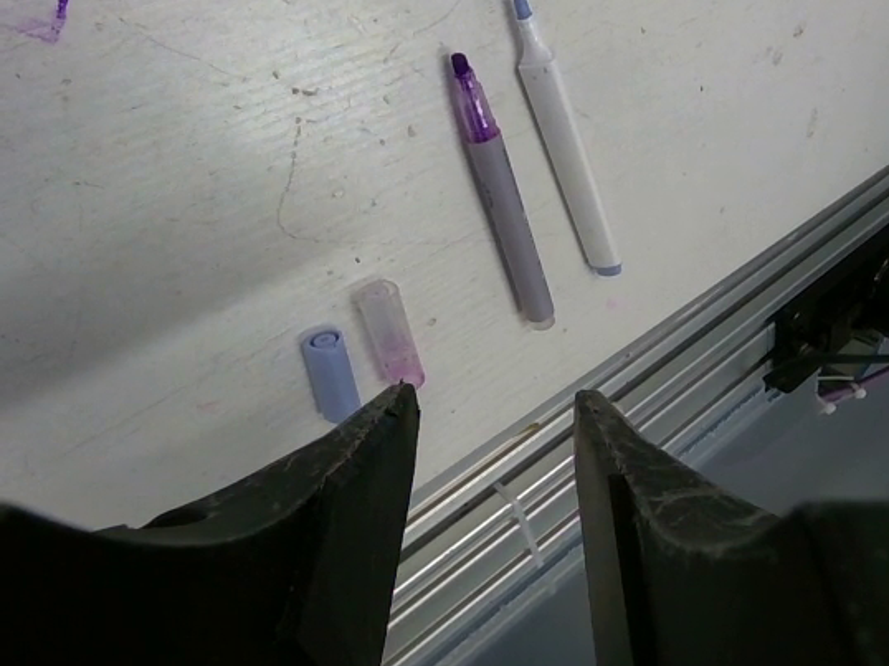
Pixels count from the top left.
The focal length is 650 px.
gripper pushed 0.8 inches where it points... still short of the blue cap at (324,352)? Yes
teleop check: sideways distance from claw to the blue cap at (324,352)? 2.1 inches left
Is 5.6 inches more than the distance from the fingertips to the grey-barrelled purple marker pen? Yes
